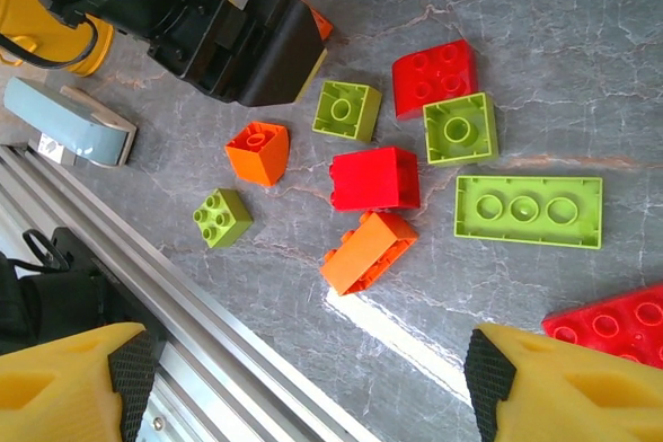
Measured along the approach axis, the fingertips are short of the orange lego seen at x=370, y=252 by 12.3 centimetres.
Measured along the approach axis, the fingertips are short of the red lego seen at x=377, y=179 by 14.1 centimetres.
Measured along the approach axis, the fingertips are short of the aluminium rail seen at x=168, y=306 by 21.3 centimetres.
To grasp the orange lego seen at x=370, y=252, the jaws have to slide right.
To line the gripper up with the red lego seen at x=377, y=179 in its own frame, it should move 3.7 centimetres to the right and 3.1 centimetres down.
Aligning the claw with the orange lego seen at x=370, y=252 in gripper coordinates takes 3.3 centimetres to the right and 6.4 centimetres down.
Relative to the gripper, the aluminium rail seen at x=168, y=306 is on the left.
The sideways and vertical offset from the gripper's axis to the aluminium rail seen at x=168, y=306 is 11.6 centimetres to the left and 18.3 centimetres down.
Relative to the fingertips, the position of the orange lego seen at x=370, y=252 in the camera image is higher.
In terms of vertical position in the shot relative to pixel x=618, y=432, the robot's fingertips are further up.
